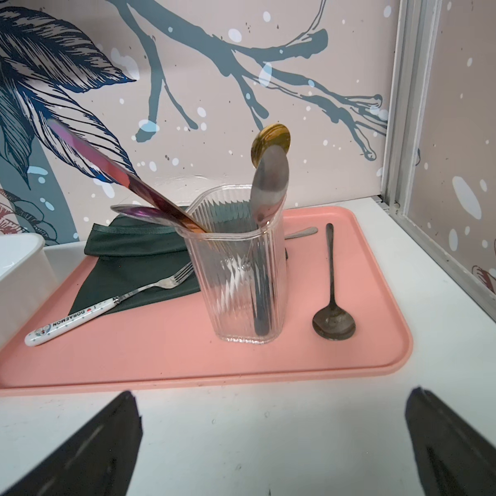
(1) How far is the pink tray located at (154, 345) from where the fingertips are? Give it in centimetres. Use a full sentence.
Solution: The gap between the jaw tips and the pink tray located at (154, 345) is about 21 centimetres.
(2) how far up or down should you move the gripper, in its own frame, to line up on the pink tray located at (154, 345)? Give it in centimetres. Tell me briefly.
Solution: Move 11 centimetres down.
